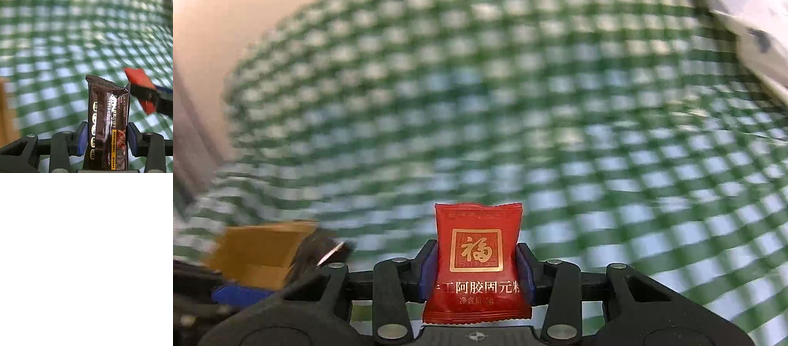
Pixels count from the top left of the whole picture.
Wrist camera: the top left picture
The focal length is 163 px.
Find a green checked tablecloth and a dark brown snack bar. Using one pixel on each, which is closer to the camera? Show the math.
Green checked tablecloth: at (47, 16), depth ≈ 49.8 cm
Dark brown snack bar: at (107, 115), depth ≈ 14.4 cm
Compare the depths: 14.4 < 49.8
Closer: dark brown snack bar
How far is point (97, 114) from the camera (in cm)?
14.4
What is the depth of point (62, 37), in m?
0.543
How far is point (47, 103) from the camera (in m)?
0.392
